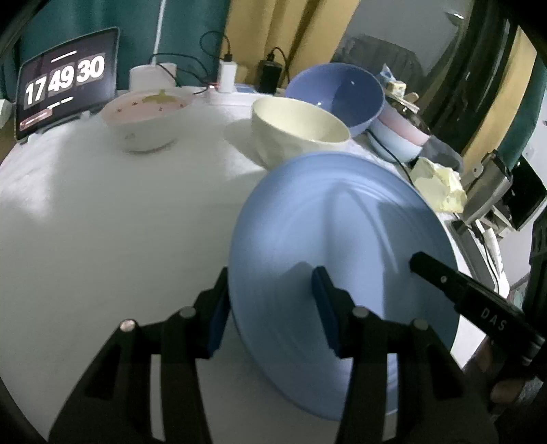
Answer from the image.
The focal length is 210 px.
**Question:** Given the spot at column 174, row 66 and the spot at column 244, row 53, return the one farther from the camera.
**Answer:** The spot at column 244, row 53

